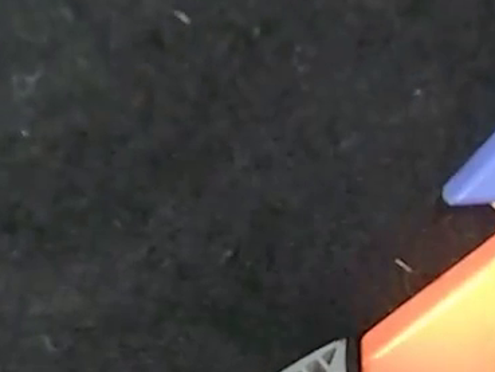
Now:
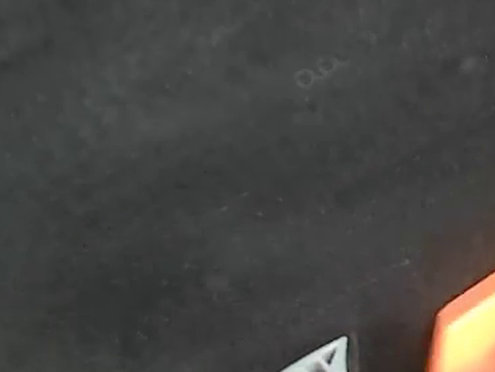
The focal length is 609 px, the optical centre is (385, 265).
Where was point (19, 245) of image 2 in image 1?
out of view
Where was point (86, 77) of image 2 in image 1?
out of view
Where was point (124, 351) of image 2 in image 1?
out of view
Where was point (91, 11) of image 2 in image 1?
out of view
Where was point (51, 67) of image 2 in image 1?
out of view
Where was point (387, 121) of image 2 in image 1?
[137, 103]
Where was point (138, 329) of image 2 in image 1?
out of view
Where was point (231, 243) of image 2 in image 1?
[40, 287]
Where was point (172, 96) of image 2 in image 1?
out of view
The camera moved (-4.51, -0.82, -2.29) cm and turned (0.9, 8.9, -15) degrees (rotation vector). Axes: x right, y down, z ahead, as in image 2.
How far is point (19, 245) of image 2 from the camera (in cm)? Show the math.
Match in image 1: out of view, so can't triangulate
Depth by eye: about 11.7 cm
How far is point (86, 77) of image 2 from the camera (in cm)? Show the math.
Match in image 1: out of view, so can't triangulate
Depth by eye: about 10.6 cm
